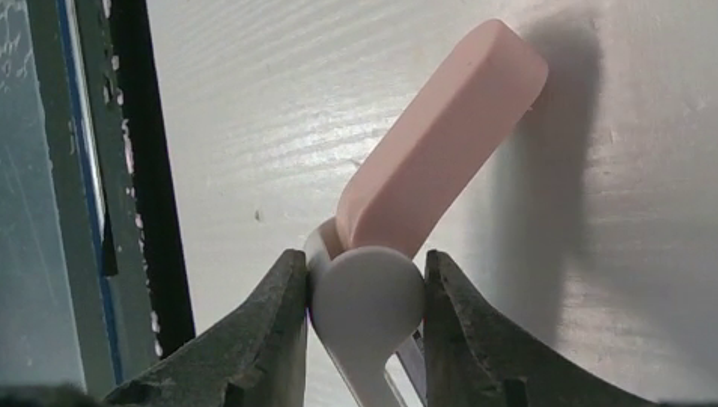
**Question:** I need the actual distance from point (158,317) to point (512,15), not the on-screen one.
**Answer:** Approx. 25.1 centimetres

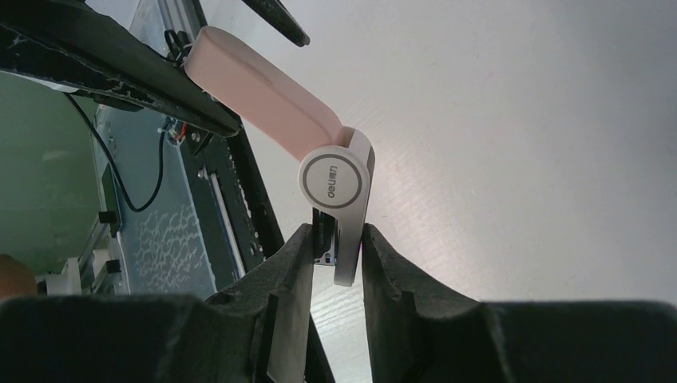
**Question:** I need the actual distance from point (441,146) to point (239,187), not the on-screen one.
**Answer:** Approx. 27.0 centimetres

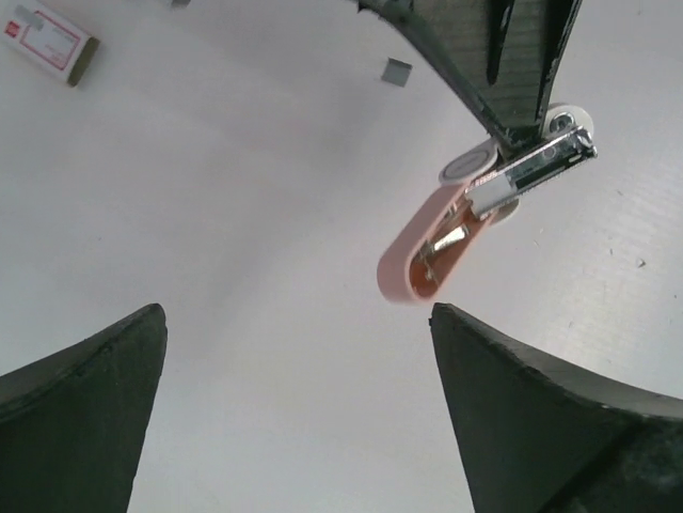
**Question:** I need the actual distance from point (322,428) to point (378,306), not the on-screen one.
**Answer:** Approx. 9.3 centimetres

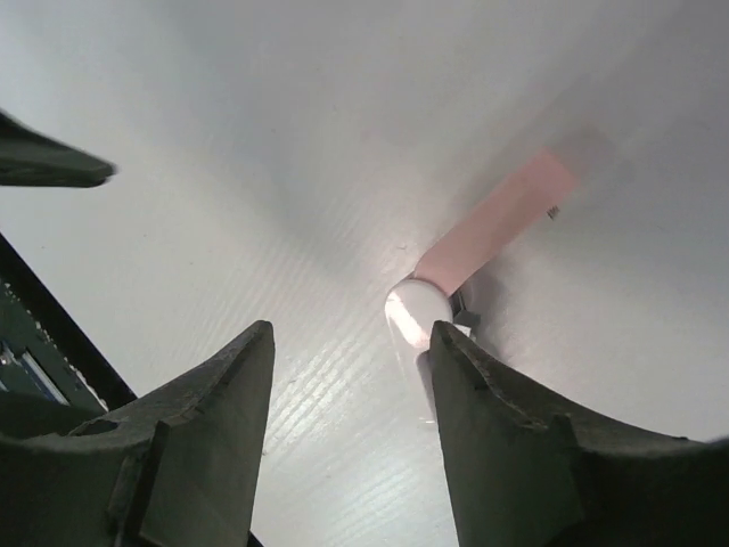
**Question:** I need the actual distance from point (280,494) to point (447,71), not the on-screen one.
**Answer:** Approx. 25.0 centimetres

